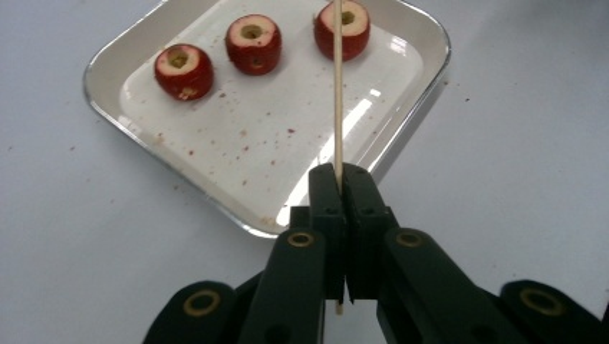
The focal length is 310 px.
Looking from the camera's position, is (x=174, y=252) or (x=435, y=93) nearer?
(x=174, y=252)

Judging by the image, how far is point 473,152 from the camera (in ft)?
0.517

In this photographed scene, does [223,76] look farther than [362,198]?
Yes

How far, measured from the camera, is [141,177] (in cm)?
15.3

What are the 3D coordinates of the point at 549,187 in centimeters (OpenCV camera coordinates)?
(12.0, 0.8, 15.0)

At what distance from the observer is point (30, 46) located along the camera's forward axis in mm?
187

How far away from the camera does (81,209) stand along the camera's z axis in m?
0.147

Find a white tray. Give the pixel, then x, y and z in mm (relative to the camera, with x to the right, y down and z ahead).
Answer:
(190, 142), at (-57, -15, 157)

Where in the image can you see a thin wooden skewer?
(338, 93)

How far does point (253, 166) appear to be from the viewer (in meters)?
0.152

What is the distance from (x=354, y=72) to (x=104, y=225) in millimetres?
149

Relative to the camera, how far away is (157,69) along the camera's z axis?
0.504ft

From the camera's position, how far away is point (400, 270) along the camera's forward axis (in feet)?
0.198

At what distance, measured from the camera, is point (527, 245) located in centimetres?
13.9

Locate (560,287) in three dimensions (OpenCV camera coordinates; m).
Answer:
(0.110, 0.050, 0.132)

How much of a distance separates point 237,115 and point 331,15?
0.073m

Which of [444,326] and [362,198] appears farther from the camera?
[362,198]

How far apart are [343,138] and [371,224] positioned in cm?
9.0

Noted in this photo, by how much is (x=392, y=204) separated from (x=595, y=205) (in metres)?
0.096
